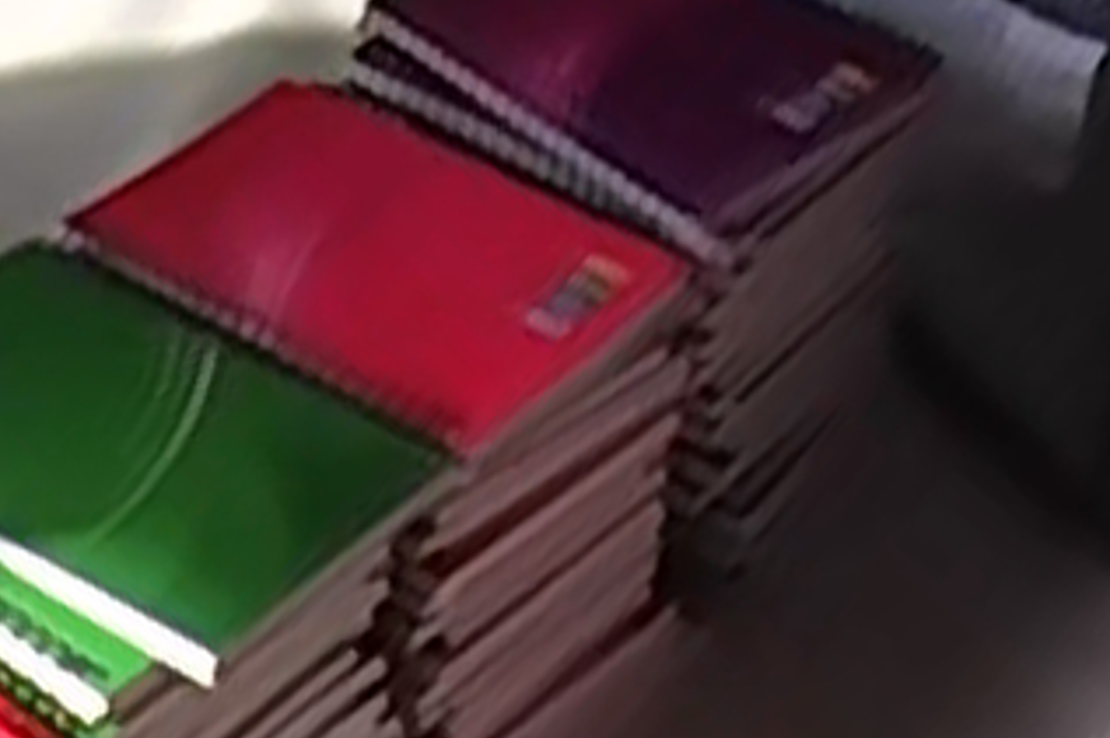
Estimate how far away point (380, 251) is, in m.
0.60
